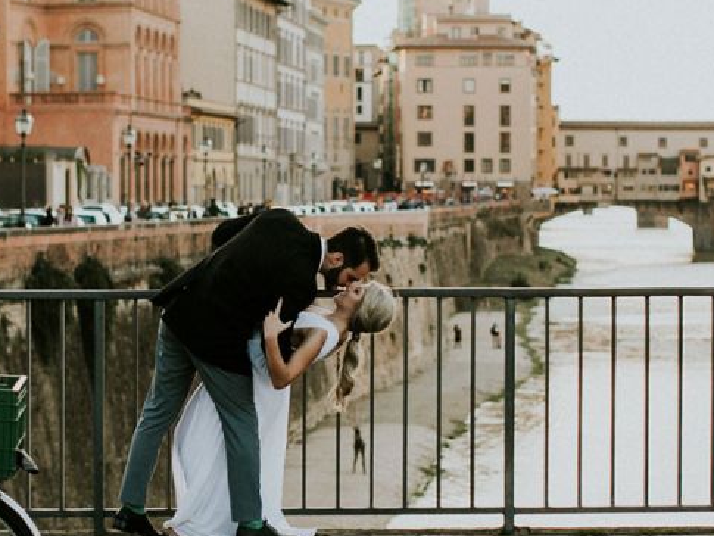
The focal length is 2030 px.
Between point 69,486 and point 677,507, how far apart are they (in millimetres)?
15935

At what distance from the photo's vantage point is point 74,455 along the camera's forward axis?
29848mm

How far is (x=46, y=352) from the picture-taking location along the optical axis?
113 ft

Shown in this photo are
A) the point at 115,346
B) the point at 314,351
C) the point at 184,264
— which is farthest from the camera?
the point at 184,264

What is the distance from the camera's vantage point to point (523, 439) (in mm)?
41020

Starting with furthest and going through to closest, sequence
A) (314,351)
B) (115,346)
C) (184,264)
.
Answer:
(184,264), (115,346), (314,351)

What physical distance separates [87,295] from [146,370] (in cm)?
2266

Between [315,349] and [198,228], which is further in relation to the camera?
[198,228]

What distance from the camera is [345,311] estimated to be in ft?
31.0

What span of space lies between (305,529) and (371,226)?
6529cm

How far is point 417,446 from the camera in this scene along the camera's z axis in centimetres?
4097

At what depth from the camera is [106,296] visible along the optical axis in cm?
970

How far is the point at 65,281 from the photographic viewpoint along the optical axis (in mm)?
41305

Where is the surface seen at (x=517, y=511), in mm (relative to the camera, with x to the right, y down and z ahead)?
(775, 1180, 9874)

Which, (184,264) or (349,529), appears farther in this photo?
(184,264)

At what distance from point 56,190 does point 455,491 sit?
48351 mm

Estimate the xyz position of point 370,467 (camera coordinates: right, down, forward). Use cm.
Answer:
(6, 95, 964)

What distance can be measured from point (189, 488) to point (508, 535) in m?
1.54

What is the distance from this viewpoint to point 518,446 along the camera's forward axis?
3960cm

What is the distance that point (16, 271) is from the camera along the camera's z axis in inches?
1492

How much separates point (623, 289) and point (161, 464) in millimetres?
17013

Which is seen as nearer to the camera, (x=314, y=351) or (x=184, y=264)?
(x=314, y=351)

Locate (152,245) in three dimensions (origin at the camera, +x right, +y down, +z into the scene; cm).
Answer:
(-487, -54, 4813)
